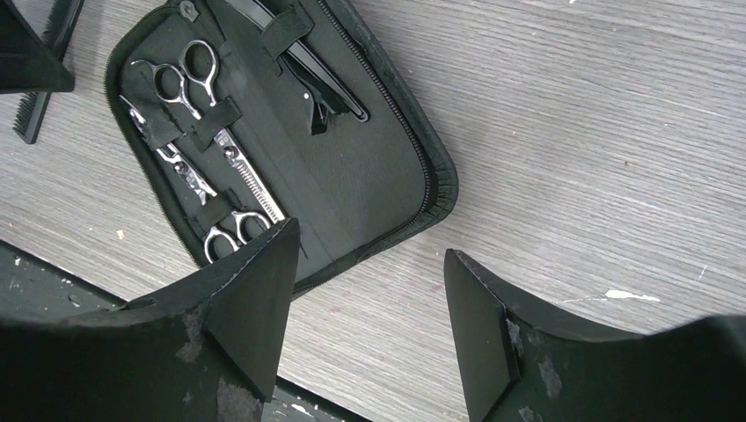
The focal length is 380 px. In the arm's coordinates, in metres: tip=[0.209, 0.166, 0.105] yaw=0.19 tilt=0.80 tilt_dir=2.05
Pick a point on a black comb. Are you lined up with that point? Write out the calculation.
Black comb: at (29, 109)
Spot straight below the gripper: (402, 227)
Gap right in the image ≈ -0.310 m
Gap up in the image ≈ 0.077 m
Image right, in the arm's axes = (cos(yaw), sin(yaw)) = (cos(0.19), sin(0.19)) = (0.982, 0.189)
Image up, in the arm's axes = (-sin(yaw), cos(yaw)) = (-0.189, 0.982)
Move = gap right × image right + gap up × image up = -0.310 × (0.982, 0.189) + 0.077 × (-0.189, 0.982) = (-0.319, 0.017) m
New position = tip + move = (0.209, 0.166) + (-0.319, 0.017) = (-0.110, 0.183) m
Length of the move = √((-0.319)² + 0.017²) = 0.319 m
Lined up (within 0.02 m)? 0.319 ≥ 0.02, so no
